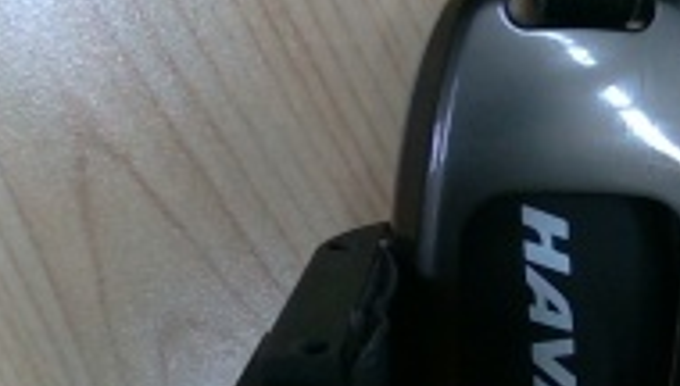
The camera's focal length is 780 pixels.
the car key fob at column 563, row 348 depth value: 0.08 meters
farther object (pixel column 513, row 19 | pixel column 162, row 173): pixel column 162, row 173
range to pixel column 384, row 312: 0.08 meters
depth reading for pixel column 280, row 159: 0.11 meters
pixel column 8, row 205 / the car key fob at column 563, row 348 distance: 0.08 meters
